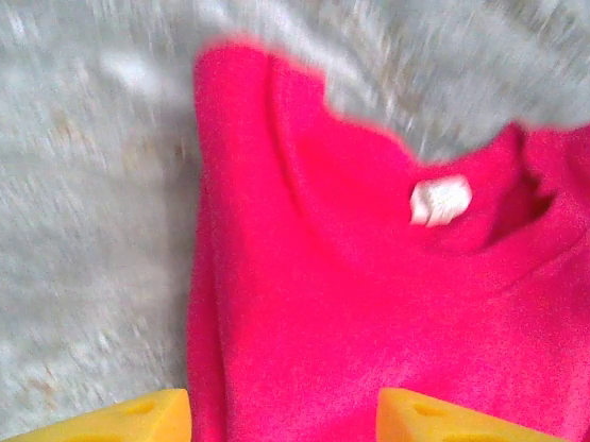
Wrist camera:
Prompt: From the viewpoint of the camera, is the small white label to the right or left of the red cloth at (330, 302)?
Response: Right.

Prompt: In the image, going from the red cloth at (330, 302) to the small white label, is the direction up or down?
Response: Up.

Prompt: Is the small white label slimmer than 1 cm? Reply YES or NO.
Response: NO.

